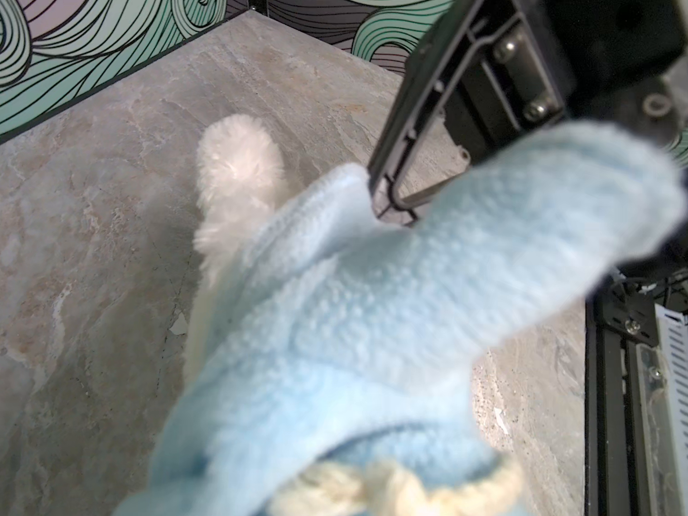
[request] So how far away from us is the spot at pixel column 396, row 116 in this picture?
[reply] Close to 0.104 m.
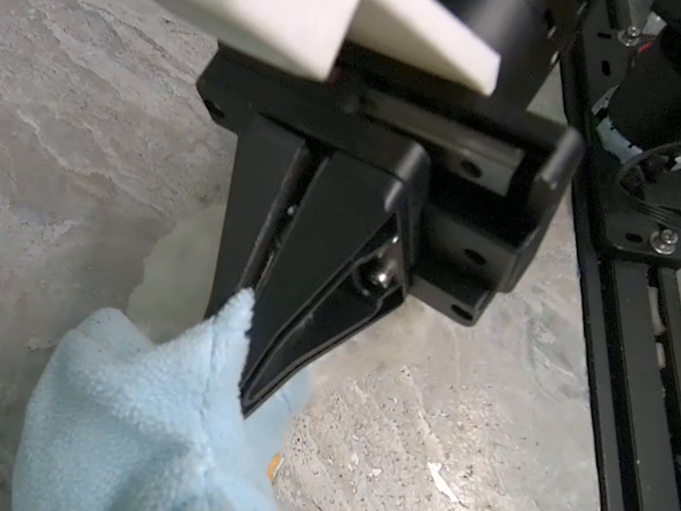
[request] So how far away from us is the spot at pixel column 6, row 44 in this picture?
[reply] Close to 0.396 m.
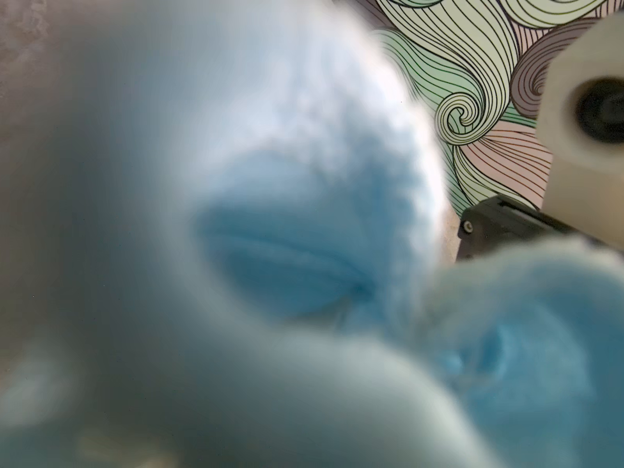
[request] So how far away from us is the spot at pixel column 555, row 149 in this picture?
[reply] Close to 0.080 m.
